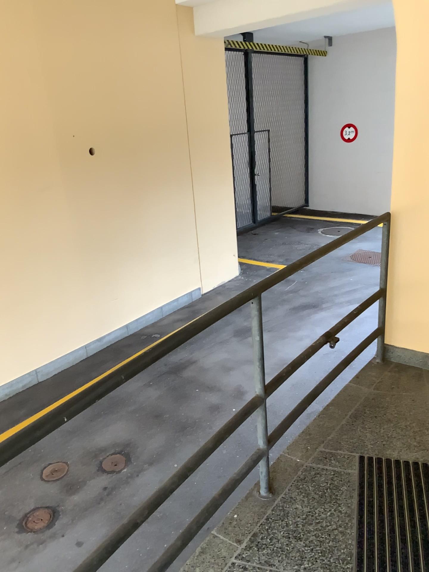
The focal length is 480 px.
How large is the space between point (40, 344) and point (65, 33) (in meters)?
3.02

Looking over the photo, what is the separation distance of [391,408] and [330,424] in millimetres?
352

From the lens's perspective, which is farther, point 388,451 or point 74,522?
point 74,522

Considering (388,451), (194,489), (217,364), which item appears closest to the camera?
(388,451)

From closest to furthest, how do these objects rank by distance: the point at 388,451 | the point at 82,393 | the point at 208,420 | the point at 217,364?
the point at 82,393
the point at 388,451
the point at 208,420
the point at 217,364

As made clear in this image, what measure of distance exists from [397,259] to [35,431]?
2289 mm

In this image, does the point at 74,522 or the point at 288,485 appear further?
the point at 74,522

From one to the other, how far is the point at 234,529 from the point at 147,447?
2.07 m

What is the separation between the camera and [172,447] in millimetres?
3758

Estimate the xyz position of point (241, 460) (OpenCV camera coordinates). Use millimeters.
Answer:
(181, 1174, 3090)

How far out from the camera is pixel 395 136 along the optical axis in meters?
2.57

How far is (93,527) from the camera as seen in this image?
9.91ft

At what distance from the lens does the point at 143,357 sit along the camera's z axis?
51.6 inches

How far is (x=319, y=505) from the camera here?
1.93m

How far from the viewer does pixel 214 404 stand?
4.19m

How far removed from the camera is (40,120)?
4.48 m

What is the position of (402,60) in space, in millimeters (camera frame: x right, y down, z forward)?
(972, -1131, 2449)

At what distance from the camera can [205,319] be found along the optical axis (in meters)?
1.65

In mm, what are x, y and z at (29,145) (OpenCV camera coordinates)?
(-1717, -1251, 4422)

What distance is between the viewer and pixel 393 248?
108 inches

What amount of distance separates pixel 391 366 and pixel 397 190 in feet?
3.55

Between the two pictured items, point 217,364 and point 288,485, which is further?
point 217,364

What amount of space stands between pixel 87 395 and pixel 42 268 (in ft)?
12.8
